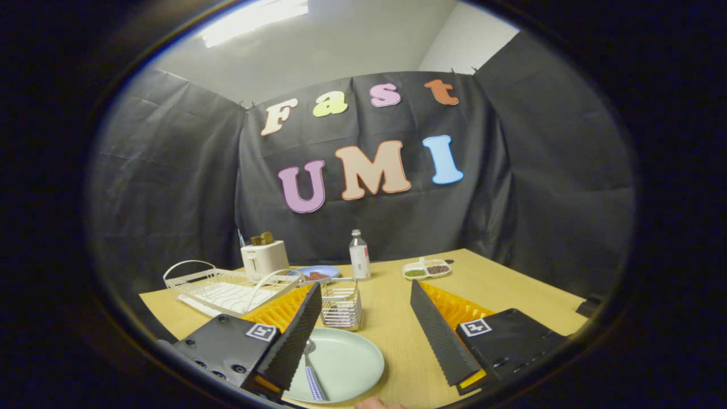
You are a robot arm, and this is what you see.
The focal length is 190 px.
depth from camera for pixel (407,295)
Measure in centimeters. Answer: 41.9 centimeters
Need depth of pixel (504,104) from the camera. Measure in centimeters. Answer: 67.6 centimeters
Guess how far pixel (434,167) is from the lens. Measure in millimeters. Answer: 890 millimeters
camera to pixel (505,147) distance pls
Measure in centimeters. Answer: 76.8 centimeters
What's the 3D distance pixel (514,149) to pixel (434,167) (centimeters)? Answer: 50.0 centimeters
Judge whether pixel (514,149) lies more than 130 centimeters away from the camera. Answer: no
